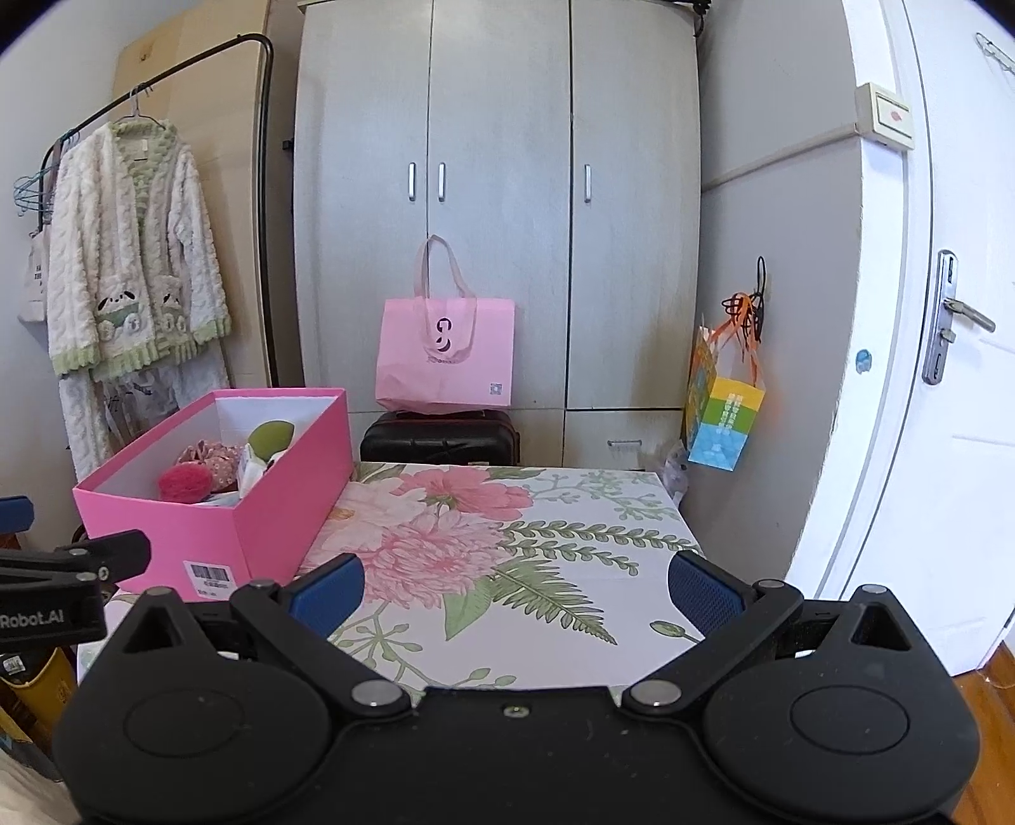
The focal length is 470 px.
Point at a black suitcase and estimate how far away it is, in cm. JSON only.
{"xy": [441, 434], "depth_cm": 105.2}
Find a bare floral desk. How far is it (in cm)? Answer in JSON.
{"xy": [571, 508], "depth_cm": 52.1}
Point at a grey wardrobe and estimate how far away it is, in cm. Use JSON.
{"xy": [502, 190], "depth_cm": 101.8}
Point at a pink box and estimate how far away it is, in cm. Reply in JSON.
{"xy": [254, 502], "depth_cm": 32.0}
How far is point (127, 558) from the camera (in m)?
0.14
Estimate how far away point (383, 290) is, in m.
1.10
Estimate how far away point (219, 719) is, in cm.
4.4
